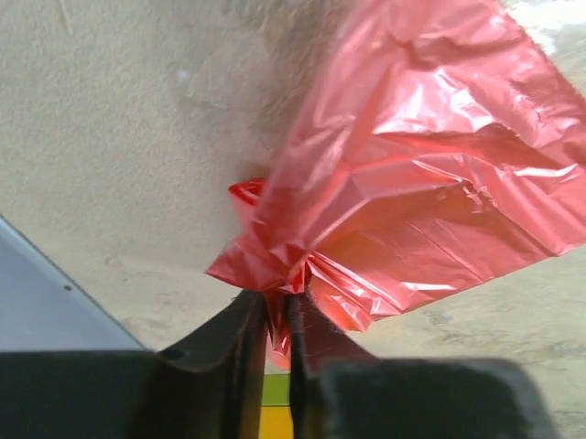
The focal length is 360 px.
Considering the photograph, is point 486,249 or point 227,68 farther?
point 486,249

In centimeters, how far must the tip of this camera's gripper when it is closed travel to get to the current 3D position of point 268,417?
12.4

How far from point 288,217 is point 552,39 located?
0.274 feet

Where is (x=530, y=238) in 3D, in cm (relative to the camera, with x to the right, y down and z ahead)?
(7.8, 0.5, 11.9)

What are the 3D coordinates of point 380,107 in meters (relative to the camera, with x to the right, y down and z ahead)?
(0.022, -0.031, 0.095)

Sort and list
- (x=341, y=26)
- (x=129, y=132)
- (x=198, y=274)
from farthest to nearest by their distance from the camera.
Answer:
(x=198, y=274) → (x=129, y=132) → (x=341, y=26)

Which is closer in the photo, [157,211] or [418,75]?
[418,75]

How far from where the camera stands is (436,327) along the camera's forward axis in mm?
171

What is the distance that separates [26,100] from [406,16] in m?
0.102

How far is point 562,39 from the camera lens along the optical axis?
7.5cm

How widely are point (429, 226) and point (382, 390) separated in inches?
3.70

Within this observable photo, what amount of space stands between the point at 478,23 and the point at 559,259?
0.304 ft

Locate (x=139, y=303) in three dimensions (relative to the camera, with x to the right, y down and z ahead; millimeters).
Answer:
(-82, 41, 182)

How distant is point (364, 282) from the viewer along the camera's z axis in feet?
0.463

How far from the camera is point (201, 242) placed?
5.46 inches

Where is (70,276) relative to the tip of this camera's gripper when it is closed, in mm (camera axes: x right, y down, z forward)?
(-101, 2, 21)

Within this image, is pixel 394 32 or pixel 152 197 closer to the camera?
pixel 394 32

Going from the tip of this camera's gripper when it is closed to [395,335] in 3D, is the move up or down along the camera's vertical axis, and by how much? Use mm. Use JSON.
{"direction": "down", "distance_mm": 33}

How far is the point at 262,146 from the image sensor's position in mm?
102

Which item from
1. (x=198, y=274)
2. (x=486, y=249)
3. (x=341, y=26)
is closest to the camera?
(x=341, y=26)

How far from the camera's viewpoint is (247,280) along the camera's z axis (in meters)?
0.128

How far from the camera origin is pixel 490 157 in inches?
3.96

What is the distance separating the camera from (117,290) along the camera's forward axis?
0.571 feet

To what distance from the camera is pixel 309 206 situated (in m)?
0.120

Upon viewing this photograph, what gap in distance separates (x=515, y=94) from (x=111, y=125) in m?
0.108

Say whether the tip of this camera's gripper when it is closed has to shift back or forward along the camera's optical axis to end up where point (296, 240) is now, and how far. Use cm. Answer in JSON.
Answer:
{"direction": "back", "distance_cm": 2.1}

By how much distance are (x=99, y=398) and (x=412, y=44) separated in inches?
3.47
